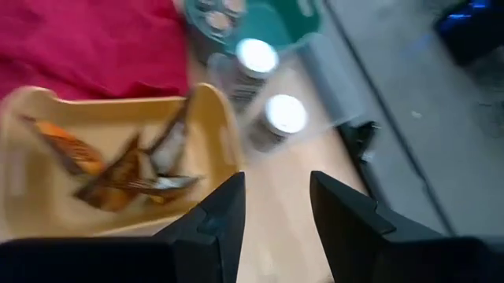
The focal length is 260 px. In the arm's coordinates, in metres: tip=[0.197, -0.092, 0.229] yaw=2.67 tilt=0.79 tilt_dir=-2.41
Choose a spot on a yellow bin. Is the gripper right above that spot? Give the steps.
Yellow bin: at (42, 213)
Going straight down, the gripper lands at: (196, 220)
Error right in the picture ≈ -0.153 m
Error up in the picture ≈ 0.001 m
Picture right, in the arm's axes = (cos(yaw), sin(yaw)) = (cos(2.67), sin(2.67)) = (-0.891, 0.454)
Picture up, in the arm's axes = (-sin(yaw), cos(yaw)) = (-0.454, -0.891)
Move = error right × picture right + error up × picture up = -0.153 × (-0.891, 0.454) + 0.001 × (-0.454, -0.891) = (0.136, -0.070) m
New position = tip + move = (0.197, -0.092) + (0.136, -0.070) = (0.333, -0.162) m
Length of the move = √(0.136² + (-0.070)²) = 0.153 m
Lined up (within 0.02 m)? 0.153 ≥ 0.02, so no
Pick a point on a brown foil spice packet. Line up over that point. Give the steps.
Brown foil spice packet: at (79, 157)
Going straight down, the gripper lands at: (196, 220)
Error right in the picture ≈ -0.118 m
Error up in the picture ≈ 0.046 m
Picture right, in the arm's axes = (cos(yaw), sin(yaw)) = (cos(2.67), sin(2.67)) = (-0.891, 0.454)
Picture up, in the arm's axes = (-sin(yaw), cos(yaw)) = (-0.454, -0.891)
Move = error right × picture right + error up × picture up = -0.118 × (-0.891, 0.454) + 0.046 × (-0.454, -0.891) = (0.084, -0.095) m
New position = tip + move = (0.197, -0.092) + (0.084, -0.095) = (0.281, -0.187) m
Length of the move = √(0.084² + (-0.095)²) = 0.127 m
Lined up before the move (within 0.02 m)? 0.127 ≥ 0.02, so no
